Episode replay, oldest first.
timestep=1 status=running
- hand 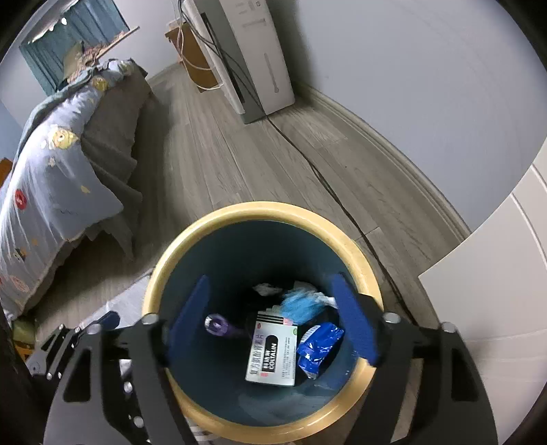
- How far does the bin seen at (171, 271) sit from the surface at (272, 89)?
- 73.5 centimeters
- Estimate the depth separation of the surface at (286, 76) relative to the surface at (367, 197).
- 16.8 centimeters
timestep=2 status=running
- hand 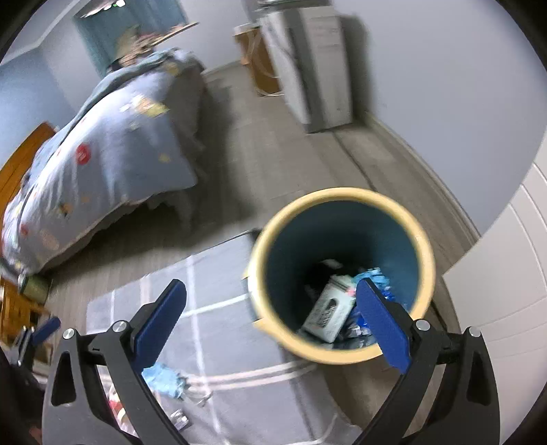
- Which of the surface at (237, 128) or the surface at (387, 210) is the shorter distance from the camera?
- the surface at (387, 210)
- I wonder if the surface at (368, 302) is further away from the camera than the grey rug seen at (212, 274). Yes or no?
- no
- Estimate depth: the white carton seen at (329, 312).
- 36.3 centimeters
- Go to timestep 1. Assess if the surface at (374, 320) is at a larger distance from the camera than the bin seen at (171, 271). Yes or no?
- no
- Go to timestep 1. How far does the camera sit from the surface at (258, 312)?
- 33.2 centimeters
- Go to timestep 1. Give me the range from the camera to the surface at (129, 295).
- 26.0 centimeters
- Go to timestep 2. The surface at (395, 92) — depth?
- 52.6 centimeters
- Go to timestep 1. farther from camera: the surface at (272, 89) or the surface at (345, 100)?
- the surface at (272, 89)
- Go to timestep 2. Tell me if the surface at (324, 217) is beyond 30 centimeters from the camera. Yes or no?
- yes
